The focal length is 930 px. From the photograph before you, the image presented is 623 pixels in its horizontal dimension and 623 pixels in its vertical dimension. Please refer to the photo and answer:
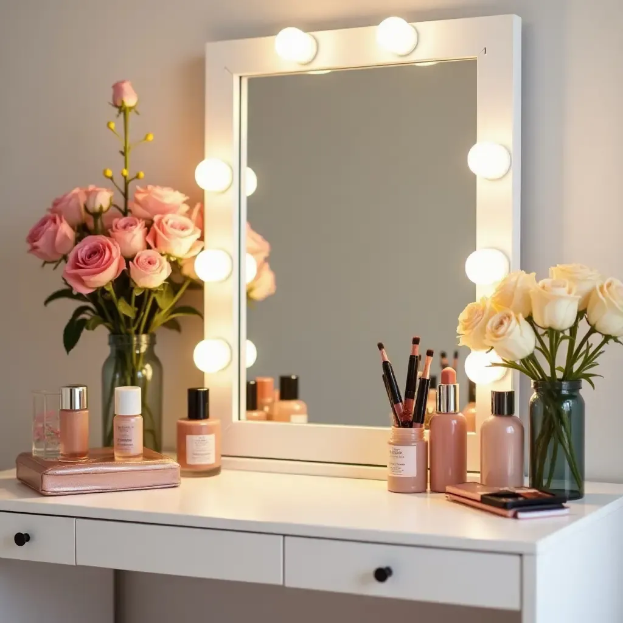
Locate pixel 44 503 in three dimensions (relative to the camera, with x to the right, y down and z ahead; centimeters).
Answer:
(-42, 30, 147)

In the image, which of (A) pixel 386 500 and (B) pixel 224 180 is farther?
(B) pixel 224 180

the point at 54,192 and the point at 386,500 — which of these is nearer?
the point at 386,500

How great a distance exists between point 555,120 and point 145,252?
2.50ft

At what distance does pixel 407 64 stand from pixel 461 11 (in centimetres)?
13

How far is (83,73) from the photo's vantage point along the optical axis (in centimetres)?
197

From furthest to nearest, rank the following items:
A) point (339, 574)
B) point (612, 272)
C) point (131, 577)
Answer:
point (131, 577) → point (612, 272) → point (339, 574)

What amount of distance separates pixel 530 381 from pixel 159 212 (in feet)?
2.44

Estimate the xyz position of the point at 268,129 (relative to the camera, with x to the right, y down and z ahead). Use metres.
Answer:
(-0.08, -0.35, 1.79)

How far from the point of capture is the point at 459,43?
1630mm

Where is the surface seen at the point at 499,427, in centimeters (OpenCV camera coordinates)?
(29, 18, 146)

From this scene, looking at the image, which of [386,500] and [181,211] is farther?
[181,211]

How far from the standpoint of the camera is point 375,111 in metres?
1.71

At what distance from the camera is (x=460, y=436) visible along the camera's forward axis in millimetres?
1511

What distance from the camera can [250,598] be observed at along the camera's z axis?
1.83 metres

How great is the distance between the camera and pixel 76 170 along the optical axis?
1975 mm

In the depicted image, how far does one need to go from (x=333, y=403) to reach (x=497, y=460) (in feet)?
1.22

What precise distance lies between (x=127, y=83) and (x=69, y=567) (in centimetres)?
93

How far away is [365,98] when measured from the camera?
171cm

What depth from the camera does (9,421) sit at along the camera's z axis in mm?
2039

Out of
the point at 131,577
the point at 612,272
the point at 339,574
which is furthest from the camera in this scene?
the point at 131,577

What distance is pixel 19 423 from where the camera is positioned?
2031 millimetres

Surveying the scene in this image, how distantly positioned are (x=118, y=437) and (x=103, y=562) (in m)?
0.24
